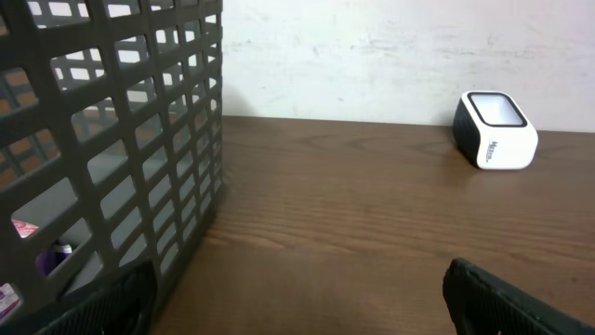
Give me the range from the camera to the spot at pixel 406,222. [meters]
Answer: 0.355 meters.
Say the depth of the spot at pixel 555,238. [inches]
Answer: 13.3 inches.
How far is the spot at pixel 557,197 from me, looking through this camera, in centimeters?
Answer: 39.8 centimeters.
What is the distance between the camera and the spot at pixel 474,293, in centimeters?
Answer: 8.0 centimeters.
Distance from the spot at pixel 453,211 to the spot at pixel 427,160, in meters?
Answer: 0.119 meters.
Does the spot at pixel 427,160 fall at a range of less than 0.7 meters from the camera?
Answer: Yes.
